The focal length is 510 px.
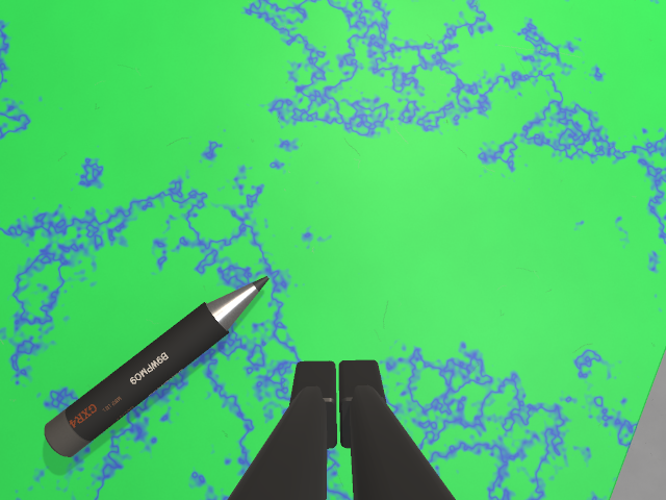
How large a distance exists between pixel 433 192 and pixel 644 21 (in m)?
0.146

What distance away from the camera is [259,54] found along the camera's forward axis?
0.805ft

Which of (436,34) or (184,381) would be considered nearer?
(184,381)

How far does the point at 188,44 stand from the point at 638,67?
223 mm

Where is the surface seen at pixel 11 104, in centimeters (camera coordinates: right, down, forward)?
(-14.6, -6.6, 23.3)

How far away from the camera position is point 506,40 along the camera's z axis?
256 millimetres

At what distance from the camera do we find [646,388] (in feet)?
0.768

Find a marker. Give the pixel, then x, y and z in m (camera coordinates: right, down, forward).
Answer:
(147,371), at (-0.074, 0.048, 0.204)

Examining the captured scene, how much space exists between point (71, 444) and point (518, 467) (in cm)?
18.5

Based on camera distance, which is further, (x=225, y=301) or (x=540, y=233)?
(x=540, y=233)

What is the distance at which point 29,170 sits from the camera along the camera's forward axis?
229 millimetres

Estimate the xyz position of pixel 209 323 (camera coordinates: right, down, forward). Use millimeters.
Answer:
(-50, 30, 208)

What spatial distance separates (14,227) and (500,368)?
22.4cm

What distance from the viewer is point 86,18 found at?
0.242 metres

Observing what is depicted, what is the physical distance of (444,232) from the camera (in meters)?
0.238

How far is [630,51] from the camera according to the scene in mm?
260

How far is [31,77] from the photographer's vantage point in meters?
0.236
